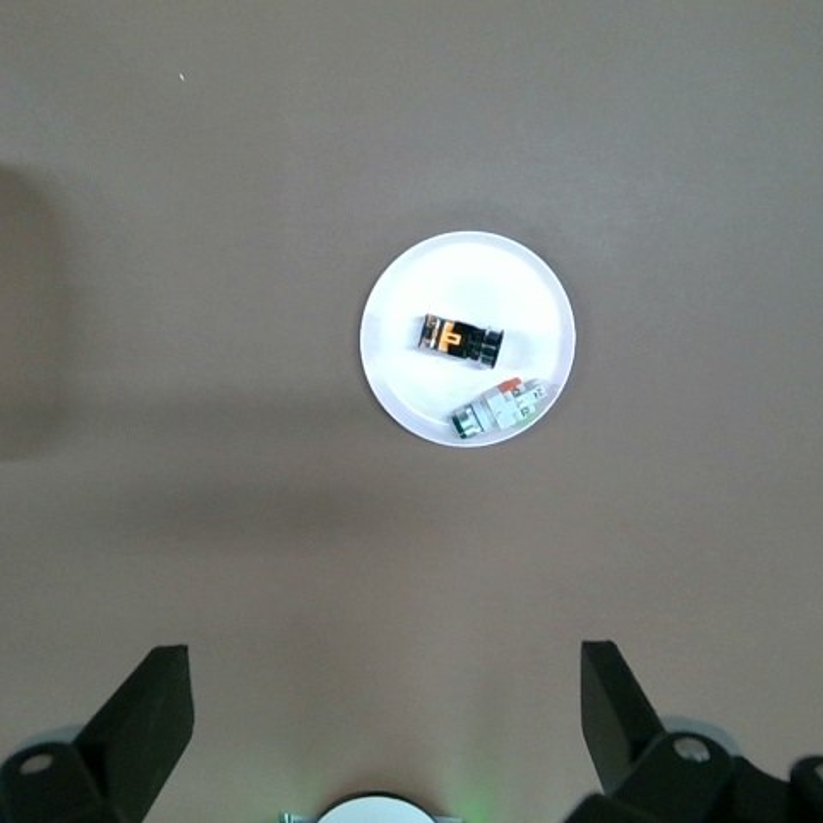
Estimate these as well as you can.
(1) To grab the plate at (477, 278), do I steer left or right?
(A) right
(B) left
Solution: A
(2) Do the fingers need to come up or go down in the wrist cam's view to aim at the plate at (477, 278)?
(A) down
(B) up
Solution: B
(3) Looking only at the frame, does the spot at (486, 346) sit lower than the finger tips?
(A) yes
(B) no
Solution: B
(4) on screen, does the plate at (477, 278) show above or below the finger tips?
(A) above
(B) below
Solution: A
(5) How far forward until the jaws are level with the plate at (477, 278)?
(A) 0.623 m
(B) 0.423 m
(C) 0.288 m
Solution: B
